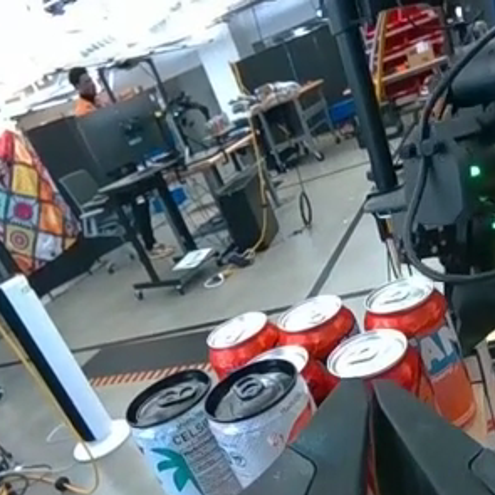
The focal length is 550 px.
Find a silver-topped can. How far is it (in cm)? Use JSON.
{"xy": [185, 458], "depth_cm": 30.2}
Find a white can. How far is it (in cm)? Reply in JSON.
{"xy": [259, 403], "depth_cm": 28.2}
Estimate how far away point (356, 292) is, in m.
3.183
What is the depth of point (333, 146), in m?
6.497
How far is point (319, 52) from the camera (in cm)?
576.8
